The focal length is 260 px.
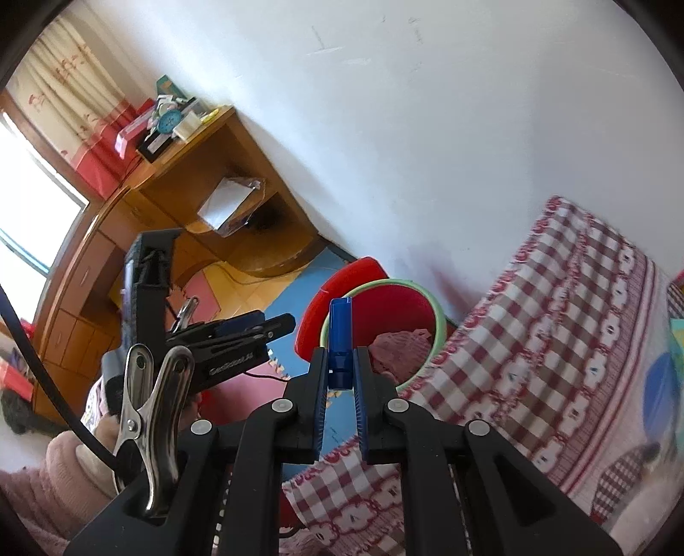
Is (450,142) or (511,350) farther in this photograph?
(450,142)

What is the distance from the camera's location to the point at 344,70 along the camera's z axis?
0.269m

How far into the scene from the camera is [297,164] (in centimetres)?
67.4

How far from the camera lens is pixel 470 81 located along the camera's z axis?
0.174 meters

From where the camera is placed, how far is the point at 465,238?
410 mm

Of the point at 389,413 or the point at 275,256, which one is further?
the point at 275,256

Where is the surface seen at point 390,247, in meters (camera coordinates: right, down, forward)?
(0.127, -0.108, 0.706)

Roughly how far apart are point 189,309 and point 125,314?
4.73 inches

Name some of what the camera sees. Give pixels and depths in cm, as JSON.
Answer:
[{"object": "checked cloth", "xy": [535, 342], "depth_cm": 15.6}]

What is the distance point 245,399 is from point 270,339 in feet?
3.400

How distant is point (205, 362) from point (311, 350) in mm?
433

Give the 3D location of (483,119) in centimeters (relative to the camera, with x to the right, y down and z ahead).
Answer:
(14.6, -17.4, 20.5)

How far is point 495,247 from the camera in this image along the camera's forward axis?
0.364 m

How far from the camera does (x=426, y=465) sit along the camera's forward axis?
0.168 feet

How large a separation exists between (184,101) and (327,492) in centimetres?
123.0

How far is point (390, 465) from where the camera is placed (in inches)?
6.01

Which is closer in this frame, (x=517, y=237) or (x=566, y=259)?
(x=566, y=259)

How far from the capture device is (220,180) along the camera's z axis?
1.065m
